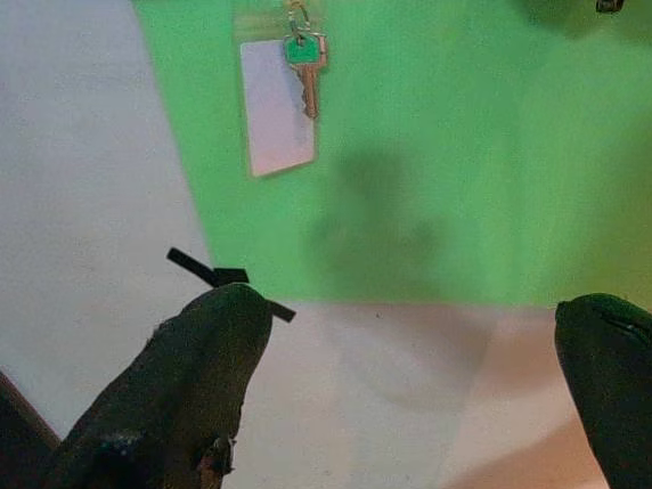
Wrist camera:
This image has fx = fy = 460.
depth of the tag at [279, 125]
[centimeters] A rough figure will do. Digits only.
28
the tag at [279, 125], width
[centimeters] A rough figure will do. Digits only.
4
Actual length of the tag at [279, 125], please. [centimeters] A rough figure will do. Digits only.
8
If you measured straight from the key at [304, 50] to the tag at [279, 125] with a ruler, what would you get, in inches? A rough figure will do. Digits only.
2
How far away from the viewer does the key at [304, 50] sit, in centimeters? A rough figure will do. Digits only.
26
